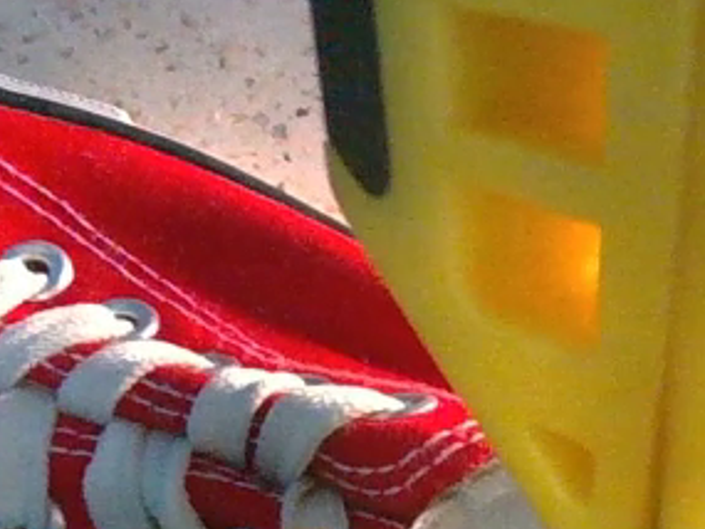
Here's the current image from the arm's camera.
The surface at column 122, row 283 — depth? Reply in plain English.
13.7cm.

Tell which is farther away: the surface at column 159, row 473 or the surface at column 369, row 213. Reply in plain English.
Probably the surface at column 159, row 473.

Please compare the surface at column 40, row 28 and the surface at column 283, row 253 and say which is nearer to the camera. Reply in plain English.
It's the surface at column 283, row 253.

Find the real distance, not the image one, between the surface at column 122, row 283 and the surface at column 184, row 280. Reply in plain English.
~0.9cm

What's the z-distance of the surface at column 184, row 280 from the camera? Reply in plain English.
About 14.0cm.

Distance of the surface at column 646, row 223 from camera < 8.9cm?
Yep.

